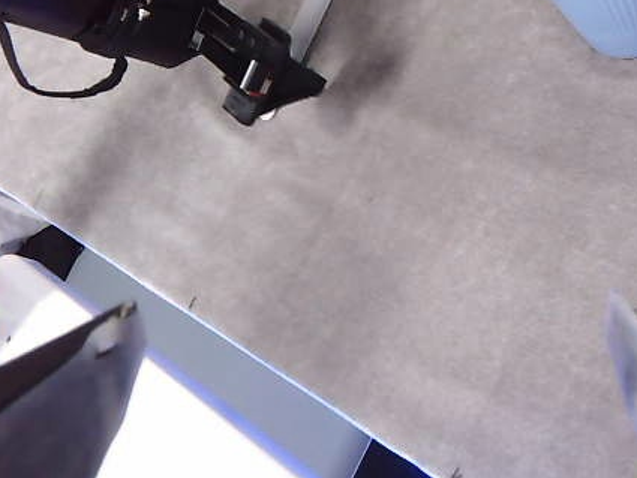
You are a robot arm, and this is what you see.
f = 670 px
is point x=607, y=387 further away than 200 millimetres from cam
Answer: Yes.
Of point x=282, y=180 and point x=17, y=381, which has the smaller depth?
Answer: Point x=17, y=381.
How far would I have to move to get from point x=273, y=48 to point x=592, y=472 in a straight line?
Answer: 355 millimetres.
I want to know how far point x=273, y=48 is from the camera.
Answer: 384 millimetres.
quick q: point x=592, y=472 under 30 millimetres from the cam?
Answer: No.
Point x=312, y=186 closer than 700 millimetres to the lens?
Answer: Yes.
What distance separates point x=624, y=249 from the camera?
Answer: 325 millimetres.
